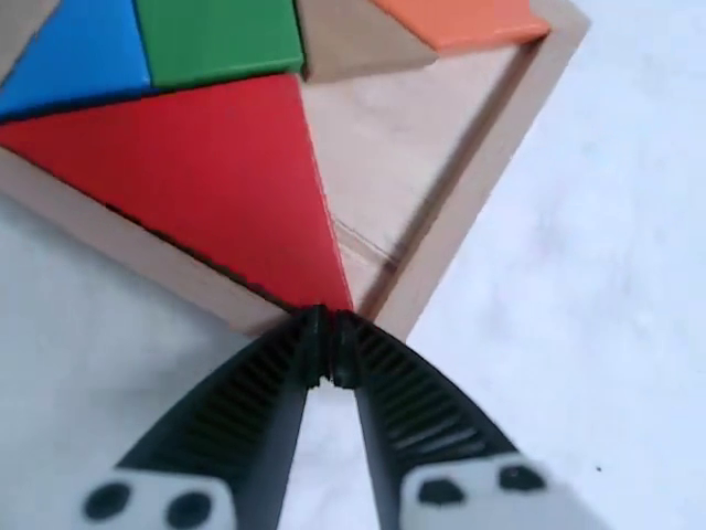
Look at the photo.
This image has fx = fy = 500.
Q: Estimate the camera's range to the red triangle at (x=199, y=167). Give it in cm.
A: 12.7 centimeters.
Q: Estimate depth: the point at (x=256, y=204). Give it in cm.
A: 13.1 centimeters.
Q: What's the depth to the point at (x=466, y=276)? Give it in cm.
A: 15.1 centimeters.
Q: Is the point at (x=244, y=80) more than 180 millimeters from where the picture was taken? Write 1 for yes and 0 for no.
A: 0
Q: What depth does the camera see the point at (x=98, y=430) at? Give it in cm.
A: 12.8 centimeters.
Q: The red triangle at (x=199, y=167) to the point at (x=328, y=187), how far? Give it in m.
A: 0.035 meters.
